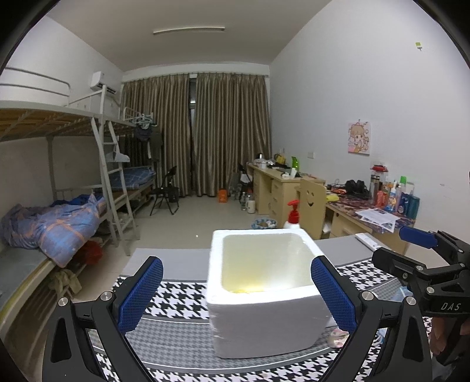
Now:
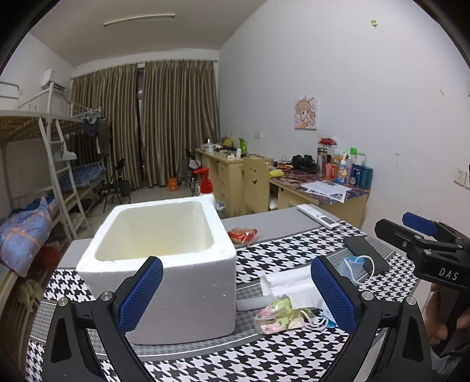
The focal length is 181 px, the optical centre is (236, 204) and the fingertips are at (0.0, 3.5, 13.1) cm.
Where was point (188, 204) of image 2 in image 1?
[287, 235]
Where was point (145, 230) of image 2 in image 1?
[242, 255]
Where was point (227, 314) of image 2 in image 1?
[313, 331]
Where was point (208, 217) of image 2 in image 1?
[313, 252]
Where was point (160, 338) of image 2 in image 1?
[248, 352]
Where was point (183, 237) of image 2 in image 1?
[275, 264]
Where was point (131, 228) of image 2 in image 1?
[233, 253]
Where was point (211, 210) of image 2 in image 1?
[312, 244]
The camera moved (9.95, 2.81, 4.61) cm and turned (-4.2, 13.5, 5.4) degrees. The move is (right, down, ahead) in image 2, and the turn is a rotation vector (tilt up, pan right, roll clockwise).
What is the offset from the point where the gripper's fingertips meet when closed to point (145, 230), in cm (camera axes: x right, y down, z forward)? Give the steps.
Same point in image 1: (242, 255)
Lens distortion: too large to triangulate
Depth ≈ 28.3 cm
Right of the camera ≈ -15.6 cm
Down from the camera ≈ 4.4 cm
From the fingertips = (right, down, depth) - fingertips = (-15.6, 4.4, 28.3) - (0.0, 3.5, 13.1) = (-15.6, 0.9, 15.2) cm
Between the fingers? no
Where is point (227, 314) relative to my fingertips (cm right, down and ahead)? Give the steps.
Same point in image 1: (313, 331)
Lens distortion: too large to triangulate
Depth ≈ 19.4 cm
Right of the camera ≈ -1.1 cm
Down from the camera ≈ 13.6 cm
From the fingertips = (right, down, depth) - fingertips = (-1.1, 13.6, 19.4) - (0.0, 3.5, 13.1) = (-1.1, 10.1, 6.3) cm
Between the fingers? no
